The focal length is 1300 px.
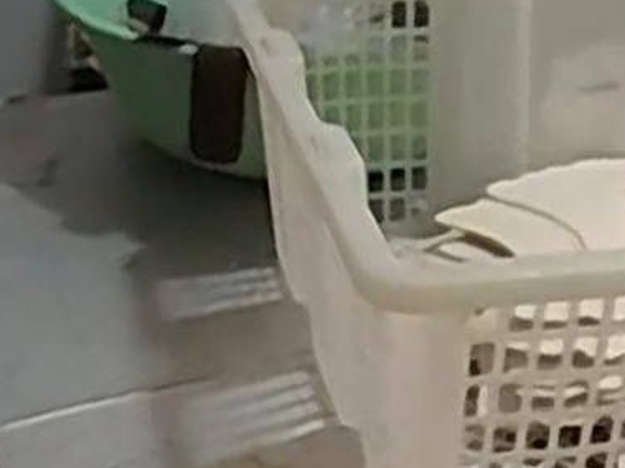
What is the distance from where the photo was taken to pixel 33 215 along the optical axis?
82.6 centimetres

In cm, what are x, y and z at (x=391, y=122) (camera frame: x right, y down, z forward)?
(4.8, -6.6, 78.2)

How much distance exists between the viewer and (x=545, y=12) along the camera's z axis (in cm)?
75.0

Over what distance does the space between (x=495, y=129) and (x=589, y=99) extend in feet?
0.203

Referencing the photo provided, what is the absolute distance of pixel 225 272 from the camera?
2.530ft

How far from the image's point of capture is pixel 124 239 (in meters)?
0.804

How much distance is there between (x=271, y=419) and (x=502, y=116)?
0.829ft

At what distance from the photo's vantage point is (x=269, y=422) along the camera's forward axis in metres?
0.645

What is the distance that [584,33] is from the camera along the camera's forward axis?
76.5 cm

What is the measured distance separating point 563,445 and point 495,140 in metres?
0.321

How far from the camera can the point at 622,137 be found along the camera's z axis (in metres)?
0.813

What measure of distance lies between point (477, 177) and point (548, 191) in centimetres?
5.7

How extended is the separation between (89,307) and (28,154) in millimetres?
176

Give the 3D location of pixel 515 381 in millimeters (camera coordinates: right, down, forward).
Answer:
(76, 55, 480)

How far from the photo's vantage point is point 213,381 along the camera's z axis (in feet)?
2.230

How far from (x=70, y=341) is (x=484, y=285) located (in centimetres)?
32.2

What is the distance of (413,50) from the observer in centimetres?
76.0

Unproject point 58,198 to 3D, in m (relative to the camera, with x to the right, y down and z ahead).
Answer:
(-0.155, -0.021, 0.841)
